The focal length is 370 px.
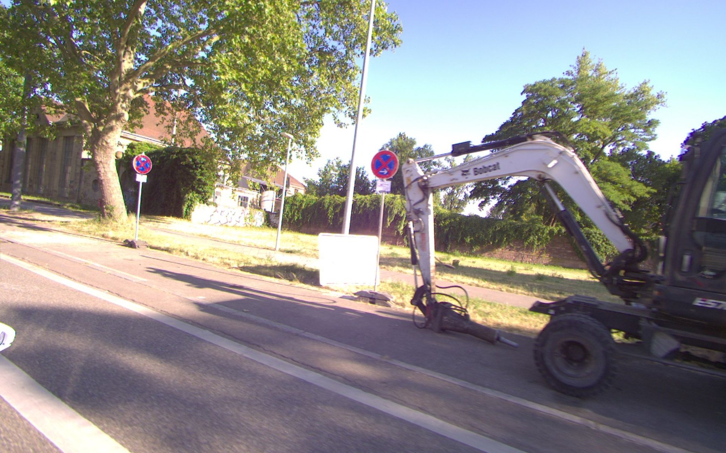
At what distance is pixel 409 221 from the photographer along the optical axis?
6285 mm

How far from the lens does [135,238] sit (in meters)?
13.6

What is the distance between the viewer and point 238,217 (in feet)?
114

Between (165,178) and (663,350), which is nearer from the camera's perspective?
(663,350)

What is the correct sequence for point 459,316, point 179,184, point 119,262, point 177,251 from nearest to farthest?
point 459,316 < point 119,262 < point 177,251 < point 179,184

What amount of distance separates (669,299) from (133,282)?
8477mm

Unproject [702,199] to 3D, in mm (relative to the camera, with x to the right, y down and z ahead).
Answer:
(3335, -349, 3685)

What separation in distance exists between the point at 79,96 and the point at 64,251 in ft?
17.8

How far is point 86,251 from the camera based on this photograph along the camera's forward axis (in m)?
10.5

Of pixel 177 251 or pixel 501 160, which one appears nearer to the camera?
pixel 501 160

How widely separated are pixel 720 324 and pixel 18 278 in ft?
33.7

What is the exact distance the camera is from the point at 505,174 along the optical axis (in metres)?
5.47

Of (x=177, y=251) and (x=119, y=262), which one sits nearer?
(x=119, y=262)

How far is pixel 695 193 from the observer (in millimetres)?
3702

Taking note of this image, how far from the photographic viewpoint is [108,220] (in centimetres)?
1551

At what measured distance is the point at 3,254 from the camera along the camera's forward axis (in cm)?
918

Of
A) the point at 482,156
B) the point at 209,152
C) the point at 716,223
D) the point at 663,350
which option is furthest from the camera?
the point at 209,152

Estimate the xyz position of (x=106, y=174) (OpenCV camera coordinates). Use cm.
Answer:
(-1058, -246, 1531)

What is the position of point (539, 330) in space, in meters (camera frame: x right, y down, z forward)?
(3.06, 1.58, 6.52)

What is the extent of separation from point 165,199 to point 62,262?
22100mm

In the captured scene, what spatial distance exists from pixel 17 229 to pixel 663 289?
19016 millimetres

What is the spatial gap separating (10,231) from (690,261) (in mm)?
18436

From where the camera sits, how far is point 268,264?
35.7 ft
